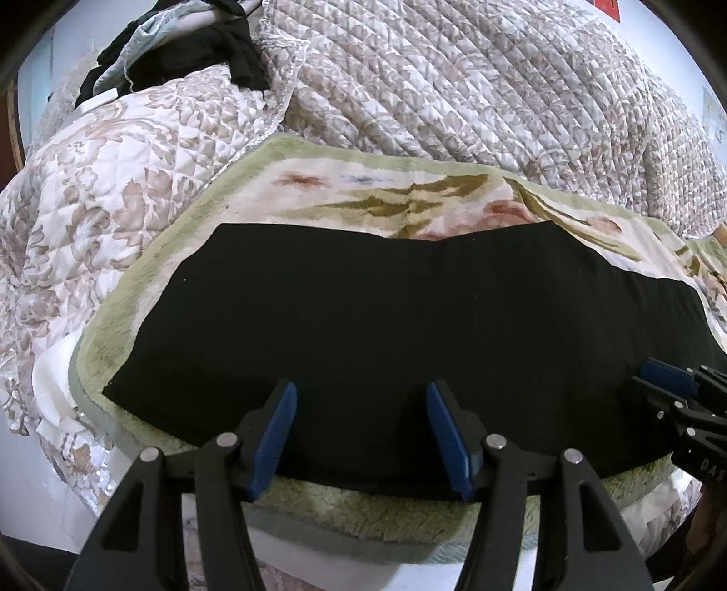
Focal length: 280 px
So how far away from us is the spot at pixel (182, 259) in this picture in inches? Round it. Just the number.
7
So how far away from us is the spot at pixel (289, 90) in this picture in inches? Round it. Just the number.
14
So how far away from us is the spot at pixel (489, 390) in this picture in inches? Round it. Just the number.
5
So how far away from us is the spot at pixel (556, 273) in this picture in inches? Round it. Just the number.
7
So how far away from us is the spot at pixel (465, 243) in this picture in inches? Round it. Just the number.
8
